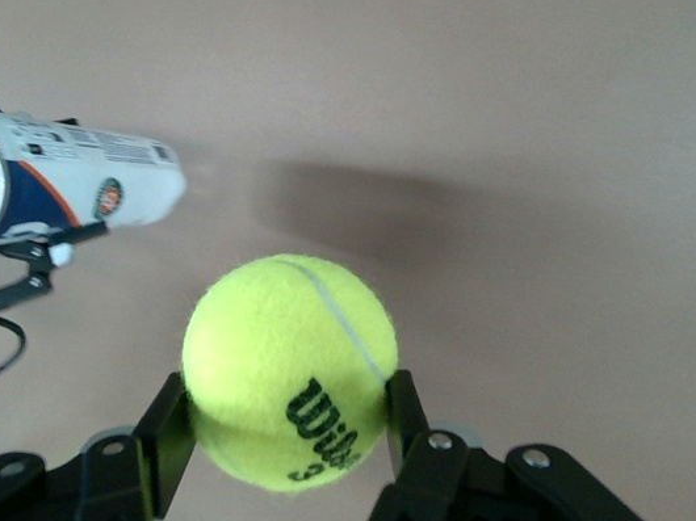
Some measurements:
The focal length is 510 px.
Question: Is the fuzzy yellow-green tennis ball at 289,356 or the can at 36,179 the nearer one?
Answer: fuzzy yellow-green tennis ball

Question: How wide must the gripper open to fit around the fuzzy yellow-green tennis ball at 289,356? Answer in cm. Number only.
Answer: 5.4

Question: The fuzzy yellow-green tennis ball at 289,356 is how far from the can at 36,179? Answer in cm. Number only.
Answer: 20.2

